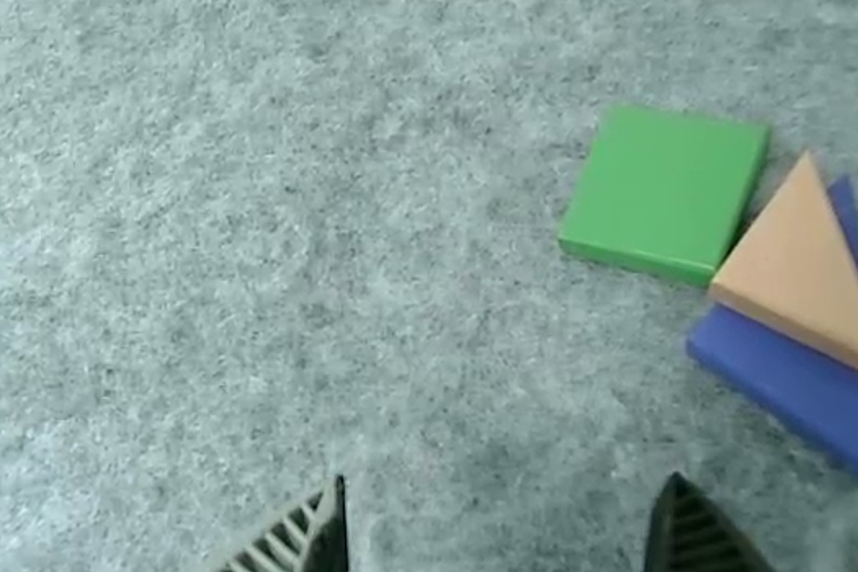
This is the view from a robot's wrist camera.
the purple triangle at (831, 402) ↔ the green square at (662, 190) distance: 5.7cm
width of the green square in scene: 3.5cm
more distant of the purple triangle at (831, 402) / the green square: the green square
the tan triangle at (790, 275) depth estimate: 14.2cm
